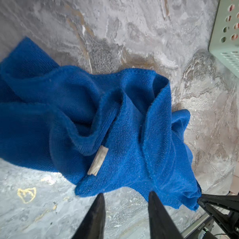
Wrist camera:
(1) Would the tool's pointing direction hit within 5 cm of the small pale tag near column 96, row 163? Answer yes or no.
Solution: yes
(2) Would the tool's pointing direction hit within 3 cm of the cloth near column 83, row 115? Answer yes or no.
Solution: no
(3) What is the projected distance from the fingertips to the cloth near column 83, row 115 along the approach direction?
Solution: ~46 mm
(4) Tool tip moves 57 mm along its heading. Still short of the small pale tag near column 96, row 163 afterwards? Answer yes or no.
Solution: no
